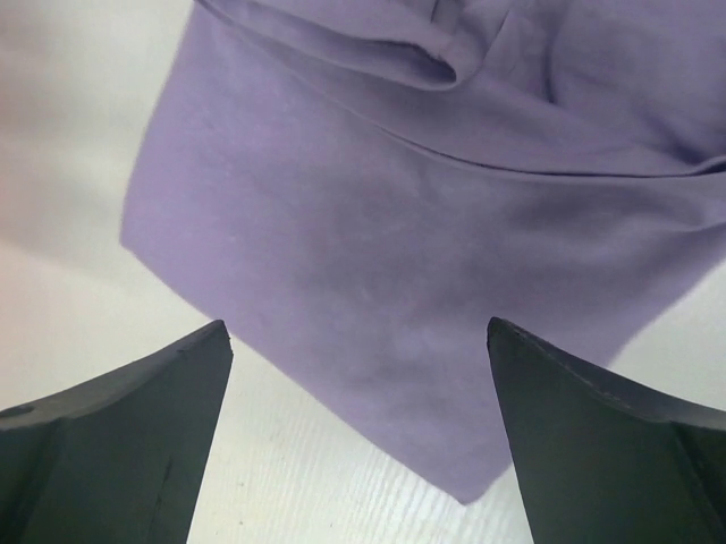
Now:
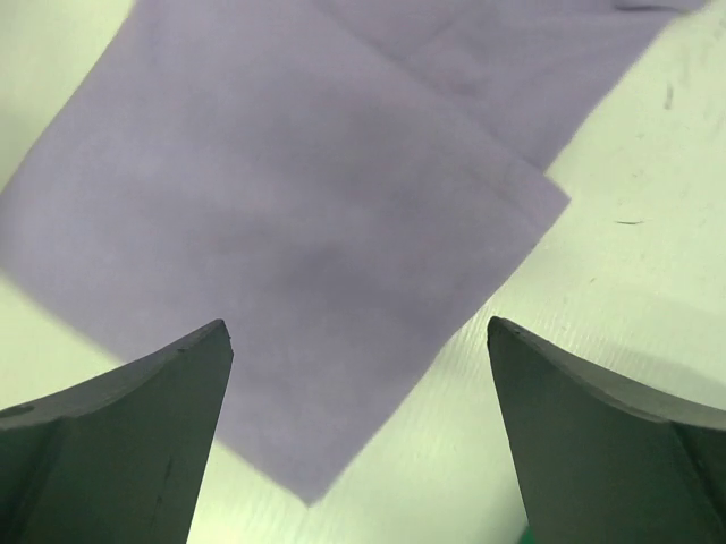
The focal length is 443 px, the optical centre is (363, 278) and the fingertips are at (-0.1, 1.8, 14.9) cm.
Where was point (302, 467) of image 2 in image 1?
[454, 467]
